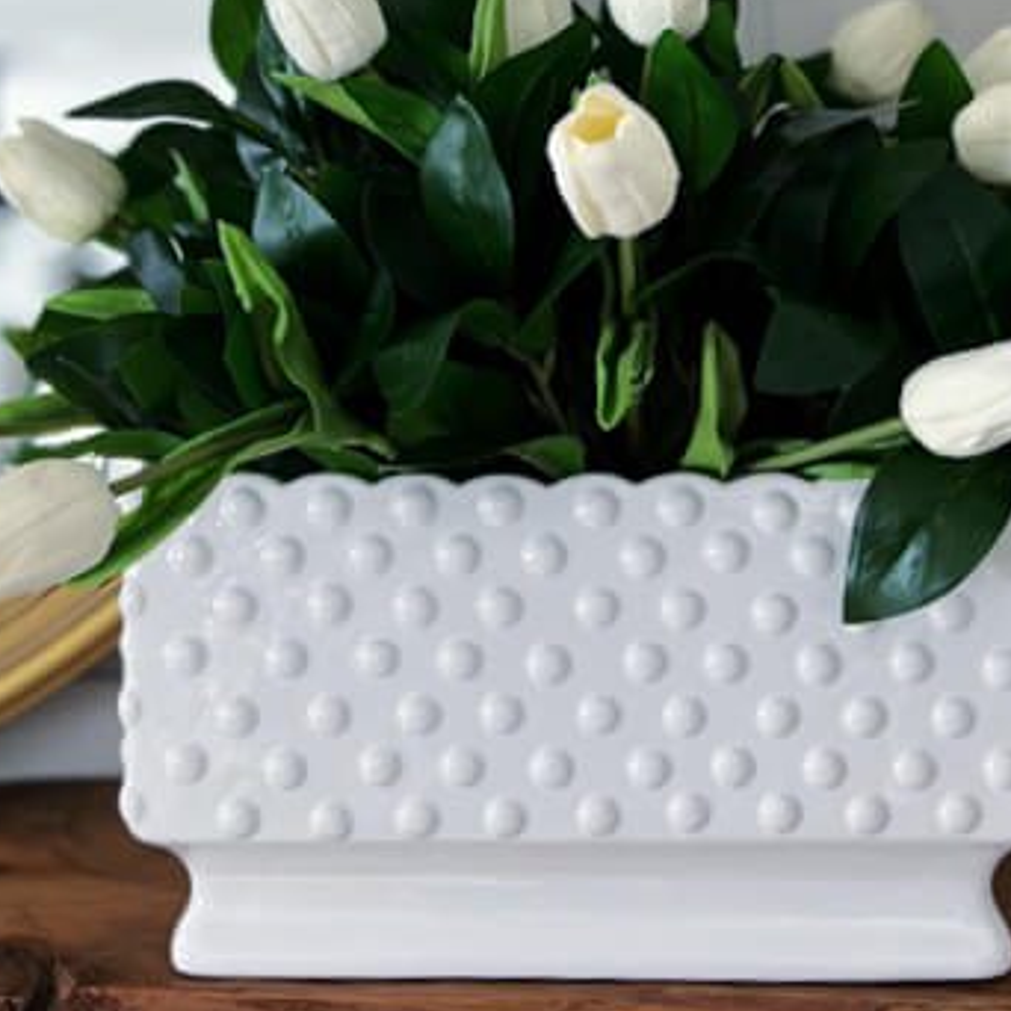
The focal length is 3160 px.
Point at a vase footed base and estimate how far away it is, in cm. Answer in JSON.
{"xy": [598, 914], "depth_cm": 97.1}
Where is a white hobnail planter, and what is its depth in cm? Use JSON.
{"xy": [583, 737], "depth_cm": 94.9}
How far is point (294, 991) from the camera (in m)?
0.967
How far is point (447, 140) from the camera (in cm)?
93.4
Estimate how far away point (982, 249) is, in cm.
93.9
